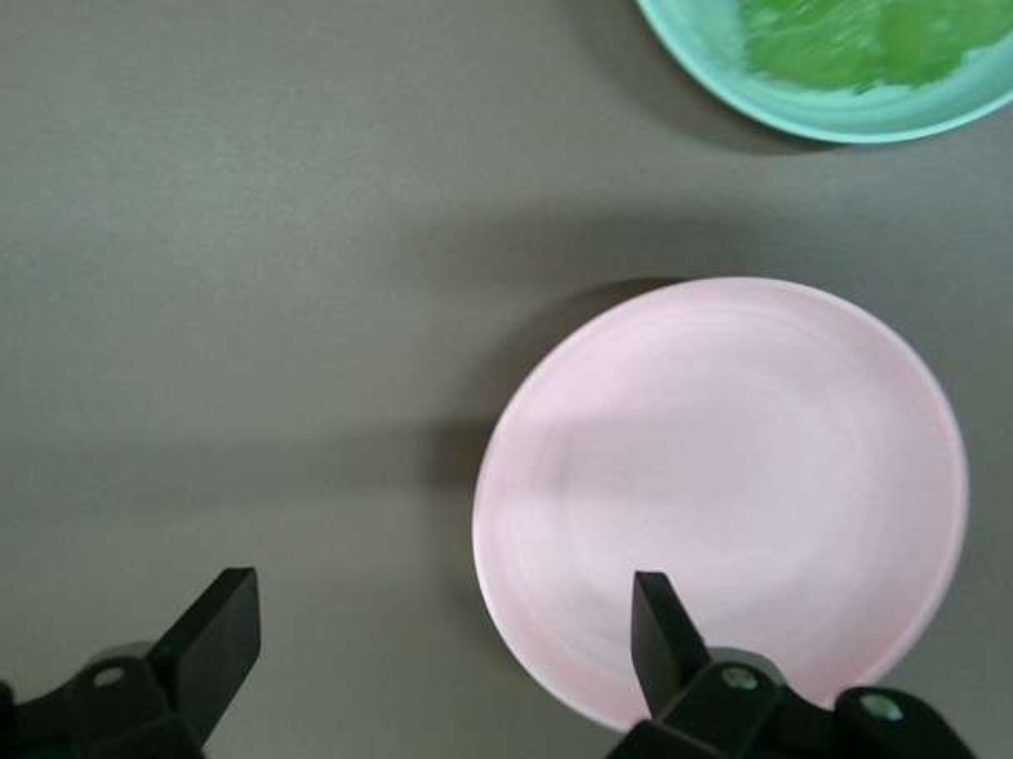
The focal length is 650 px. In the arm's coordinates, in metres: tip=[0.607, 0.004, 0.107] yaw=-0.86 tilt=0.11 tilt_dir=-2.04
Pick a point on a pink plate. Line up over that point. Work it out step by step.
Pink plate: at (722, 493)
Where the gripper would land: (450, 462)
Error right in the picture ≈ 0.118 m
Error up in the picture ≈ -0.017 m
Picture right, in the arm's axes = (cos(yaw), sin(yaw)) = (cos(-0.86), sin(-0.86)) = (0.652, -0.758)
Picture up, in the arm's axes = (-sin(yaw), cos(yaw)) = (0.758, 0.652)
Move = error right * picture right + error up * picture up = 0.118 * (0.652, -0.758) + (-0.017) * (0.758, 0.652) = (0.064, -0.101) m
Target = tip + move = (0.607, 0.004) + (0.064, -0.101) = (0.671, -0.097) m
Distance to move = sqrt(0.064^2 + (-0.101)^2) = 0.120 m
Lined up before moving (within 0.02 m)? 0.120 >= 0.02, so no
